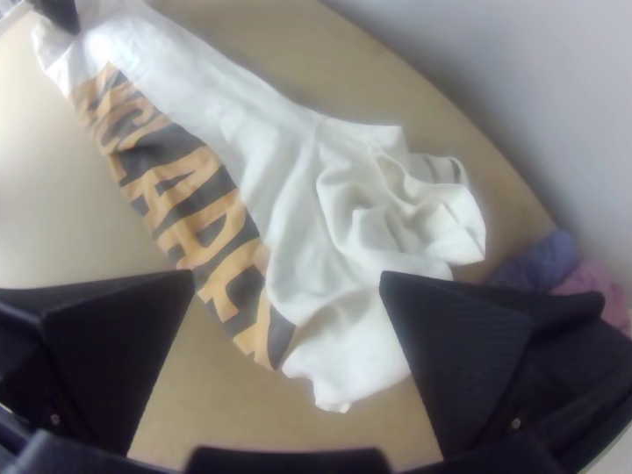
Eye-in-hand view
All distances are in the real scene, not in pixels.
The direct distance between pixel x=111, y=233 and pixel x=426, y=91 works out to 39.2 cm.
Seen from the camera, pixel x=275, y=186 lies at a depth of 26.0 cm.
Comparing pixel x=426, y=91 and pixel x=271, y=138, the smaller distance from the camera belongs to pixel x=271, y=138.
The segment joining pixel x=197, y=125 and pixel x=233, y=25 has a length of 16.2 cm.
